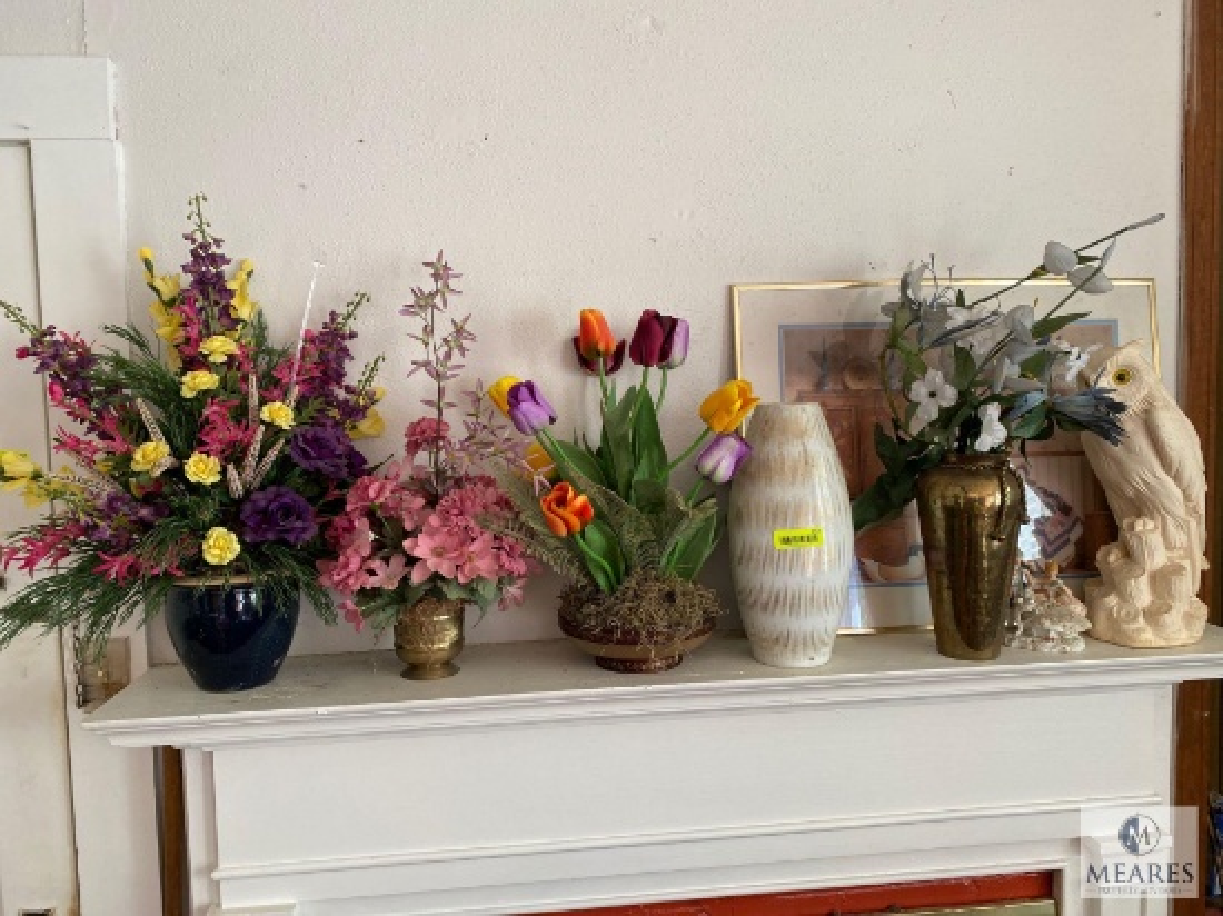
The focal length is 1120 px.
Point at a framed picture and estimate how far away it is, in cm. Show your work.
Pixel: (857, 399)
Opposite edges: (732, 310), (1115, 523)
Size in the image = √((1115 - 732)² + (523 - 310)²) = 438 px
Actual size ≈ 58.1 cm
Depth = focal length · actual size / size in the image = 1120 · 58.1 / 438 = 148.6 cm
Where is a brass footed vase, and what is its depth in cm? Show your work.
Pixel: (970, 550)
Opposite edges: (968, 659), (970, 456)
Size in the image = √((970 - 968)² + (659 - 456)²) = 203 px
Actual size ≈ 24.4 cm
Depth = focal length · actual size / size in the image = 1120 · 24.4 / 203 = 134.6 cm
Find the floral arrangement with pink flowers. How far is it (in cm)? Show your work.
Pixel: (430, 494)
Opposite edges: (390, 623), (456, 276)
Size in the image = √((456 - 390)² + (623 - 276)²) = 353 px
Actual size ≈ 40.3 cm
Depth = focal length · actual size / size in the image = 1120 · 40.3 / 353 = 127.9 cm
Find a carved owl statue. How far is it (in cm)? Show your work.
Pixel: (1148, 510)
Opposite edges: (1137, 343), (1155, 645)
Size in the image = √((1155 - 1137)² + (645 - 343)²) = 303 px
Actual size ≈ 38.3 cm
Depth = focal length · actual size / size in the image = 1120 · 38.3 / 303 = 141.6 cm
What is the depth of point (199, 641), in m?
1.25
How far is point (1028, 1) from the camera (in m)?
1.51
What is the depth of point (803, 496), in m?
1.32
